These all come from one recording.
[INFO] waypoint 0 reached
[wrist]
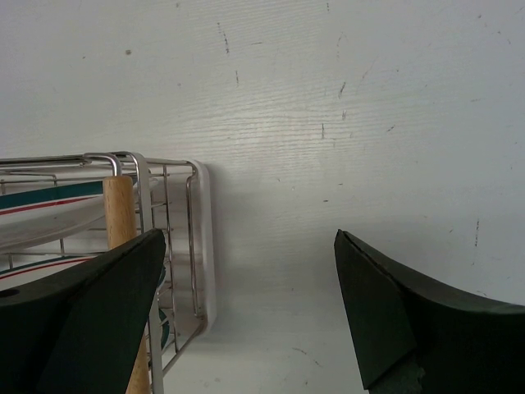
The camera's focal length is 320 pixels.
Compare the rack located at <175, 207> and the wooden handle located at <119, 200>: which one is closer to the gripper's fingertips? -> wooden handle
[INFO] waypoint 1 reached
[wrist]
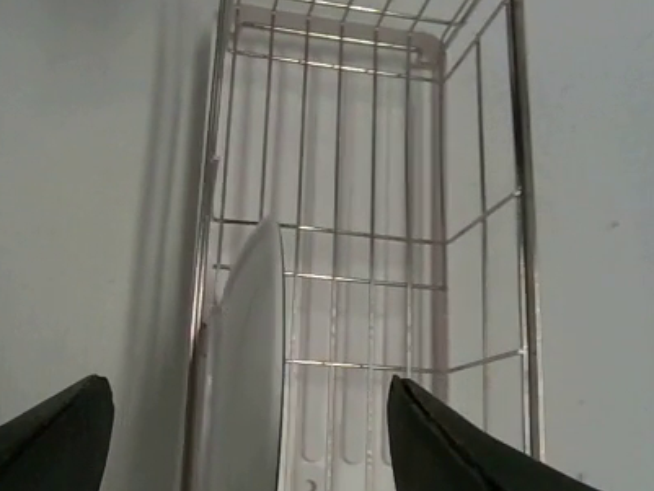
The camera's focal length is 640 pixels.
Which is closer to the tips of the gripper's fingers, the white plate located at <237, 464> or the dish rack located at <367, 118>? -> white plate
